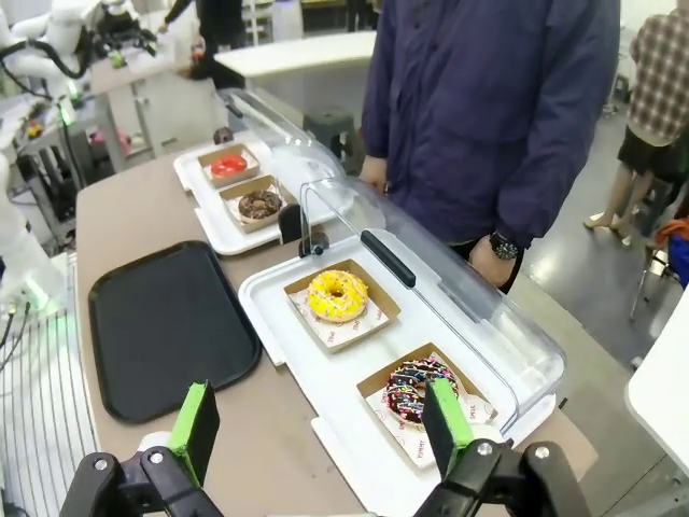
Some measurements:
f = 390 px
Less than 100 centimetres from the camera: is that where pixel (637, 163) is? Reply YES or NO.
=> NO
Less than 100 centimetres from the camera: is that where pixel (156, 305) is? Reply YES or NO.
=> YES
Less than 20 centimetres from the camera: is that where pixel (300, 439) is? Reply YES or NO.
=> NO
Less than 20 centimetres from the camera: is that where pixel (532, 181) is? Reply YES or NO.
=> NO
